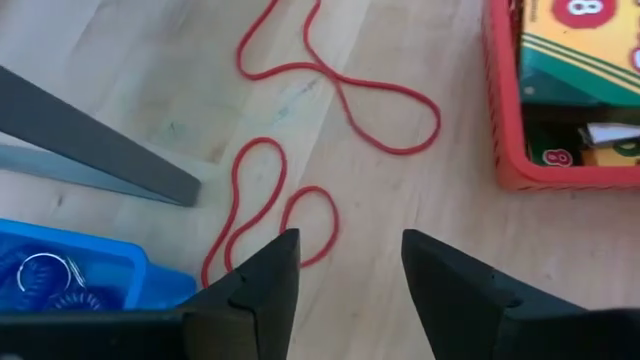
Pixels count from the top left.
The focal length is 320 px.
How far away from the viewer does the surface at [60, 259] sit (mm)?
162
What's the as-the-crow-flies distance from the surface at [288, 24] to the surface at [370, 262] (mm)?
140
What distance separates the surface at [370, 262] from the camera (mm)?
141
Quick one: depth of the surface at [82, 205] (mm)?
178
